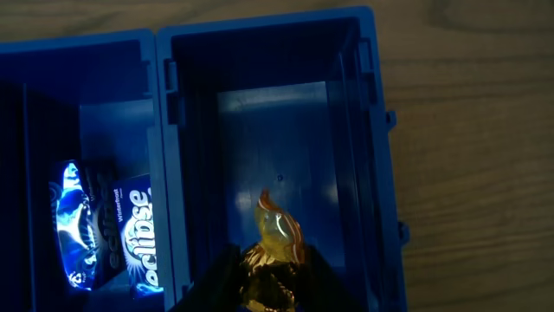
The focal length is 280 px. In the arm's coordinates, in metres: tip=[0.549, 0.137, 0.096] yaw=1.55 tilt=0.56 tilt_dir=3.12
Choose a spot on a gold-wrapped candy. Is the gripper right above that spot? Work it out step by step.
Gold-wrapped candy: pixel (277, 233)
Spot straight below the gripper: (276, 245)
Offset right in the picture ~ 0.001 m
Offset up in the picture ~ 0.008 m
Picture right, in the arm's axes = (cos(yaw), sin(yaw)) = (cos(1.55), sin(1.55)) = (0.021, 1.000)
Picture up, in the arm's axes = (-sin(yaw), cos(yaw)) = (-1.000, 0.021)
Move = offset right * picture right + offset up * picture up = 0.001 * (0.021, 1.000) + 0.008 * (-1.000, 0.021) = (-0.008, 0.001) m
Goal = tip + move = (0.549, 0.137) + (-0.008, 0.001) = (0.541, 0.138) m
Length of the move = sqrt((-0.008)**2 + 0.001**2) = 0.008 m
Lined up (within 0.02 m)? 0.008 < 0.02, so yes
